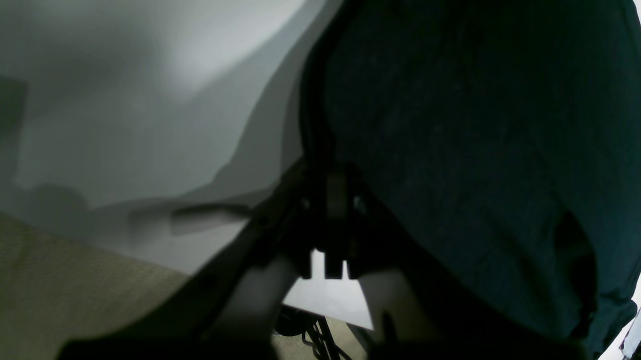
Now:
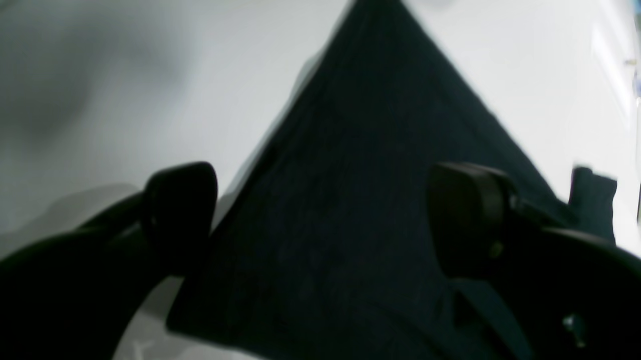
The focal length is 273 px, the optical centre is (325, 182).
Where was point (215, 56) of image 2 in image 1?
out of view
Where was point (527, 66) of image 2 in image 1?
out of view
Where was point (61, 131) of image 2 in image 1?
out of view
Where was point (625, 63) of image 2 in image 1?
out of view
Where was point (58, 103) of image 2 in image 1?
out of view
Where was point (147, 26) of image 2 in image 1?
out of view
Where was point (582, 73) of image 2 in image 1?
out of view
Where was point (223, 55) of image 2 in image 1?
out of view
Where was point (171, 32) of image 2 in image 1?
out of view
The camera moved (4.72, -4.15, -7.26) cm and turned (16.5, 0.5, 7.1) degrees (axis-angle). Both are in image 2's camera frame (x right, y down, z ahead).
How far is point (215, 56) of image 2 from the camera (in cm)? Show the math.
Same point in image 1: out of view, so can't triangulate
Depth by eye ≈ 18.1 cm
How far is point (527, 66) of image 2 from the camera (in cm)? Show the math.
Same point in image 1: out of view, so can't triangulate
Depth by eye ≈ 34.4 cm
